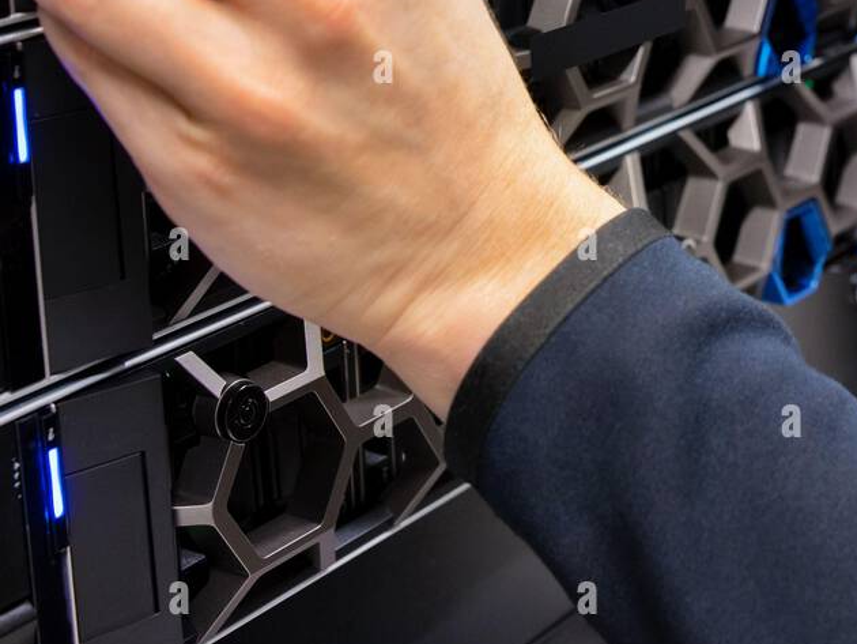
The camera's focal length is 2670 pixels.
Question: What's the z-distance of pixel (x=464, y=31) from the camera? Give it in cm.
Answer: Pixel (x=464, y=31) sits about 66.4 cm away.

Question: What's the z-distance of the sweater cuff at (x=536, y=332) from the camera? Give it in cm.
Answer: The sweater cuff at (x=536, y=332) sits about 67.0 cm away.

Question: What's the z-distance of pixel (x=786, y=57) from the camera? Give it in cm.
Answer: Pixel (x=786, y=57) sits about 94.5 cm away.

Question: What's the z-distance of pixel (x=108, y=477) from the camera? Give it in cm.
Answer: Pixel (x=108, y=477) sits about 70.2 cm away.

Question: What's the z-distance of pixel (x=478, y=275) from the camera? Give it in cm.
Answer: Pixel (x=478, y=275) sits about 67.5 cm away.

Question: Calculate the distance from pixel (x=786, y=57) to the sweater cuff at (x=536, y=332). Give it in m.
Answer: I get 0.293 m.

